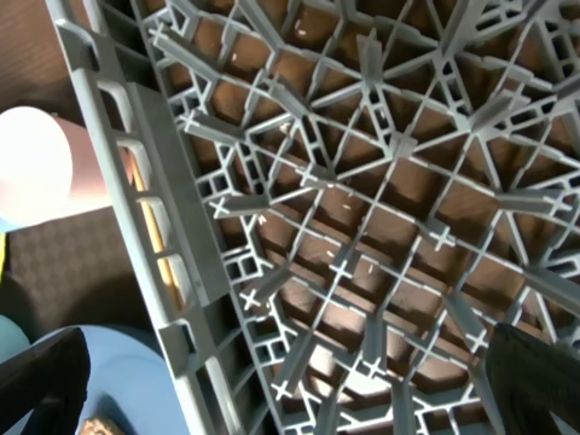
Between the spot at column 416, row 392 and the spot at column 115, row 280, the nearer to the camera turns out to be the spot at column 416, row 392.
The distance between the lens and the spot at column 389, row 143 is 0.27 m.
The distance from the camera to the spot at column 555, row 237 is 0.25 m.
